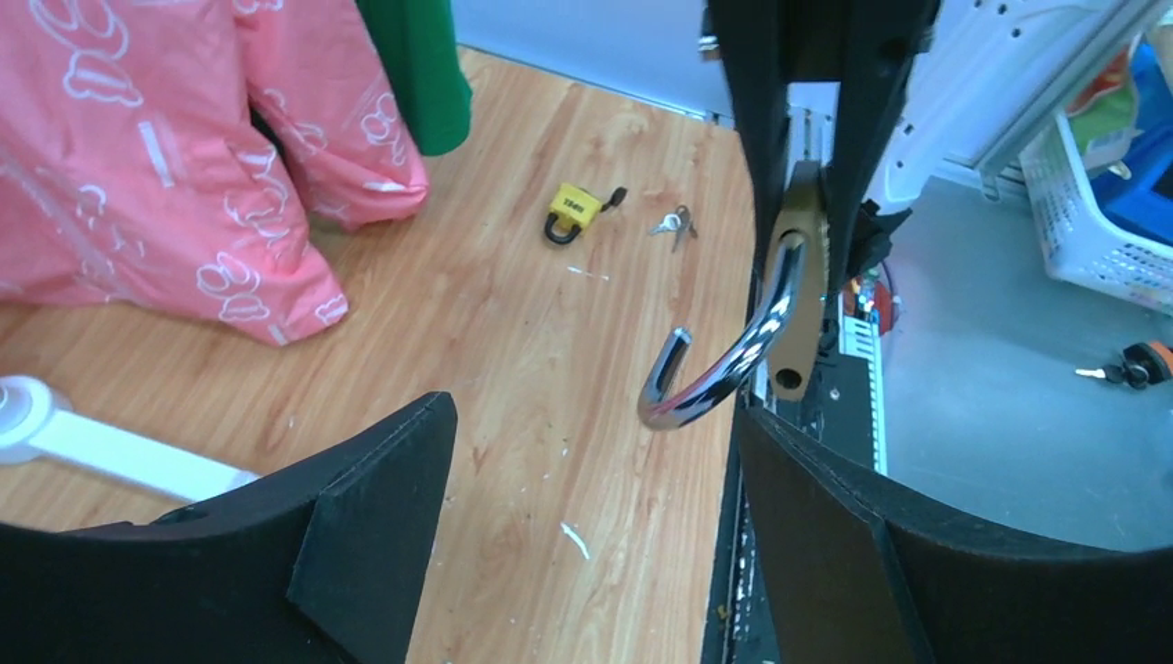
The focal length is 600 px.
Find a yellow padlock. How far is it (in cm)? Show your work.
Position in the image: (576, 206)
Edge pixels: (563, 184), (592, 220)
Span in pixels = sqrt((592 - 563)^2 + (220 - 184)^2) = 46 px
Physical span: about 4.9 cm
Distance from the camera = focal length * physical span / span in pixels = 600 * 4.9 / 46 = 63.9 cm
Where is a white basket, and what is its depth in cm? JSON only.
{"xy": [1105, 259], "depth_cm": 65.4}
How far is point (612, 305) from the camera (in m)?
0.585
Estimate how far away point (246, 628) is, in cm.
6.4
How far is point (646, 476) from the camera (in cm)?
49.8
